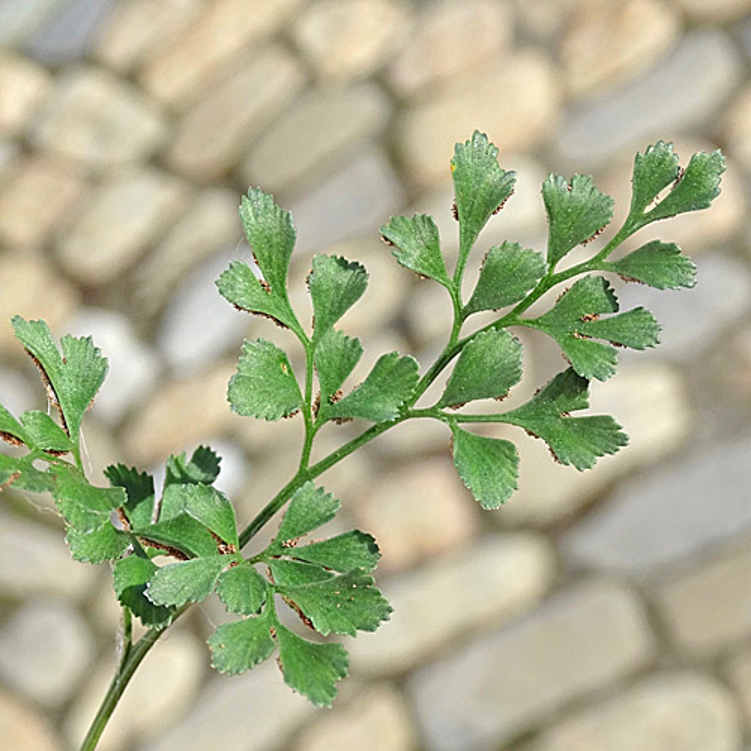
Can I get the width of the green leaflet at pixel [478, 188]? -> 0.004 metres
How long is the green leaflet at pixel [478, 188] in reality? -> 0.010 metres
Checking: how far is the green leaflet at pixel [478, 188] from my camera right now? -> 0.134 metres
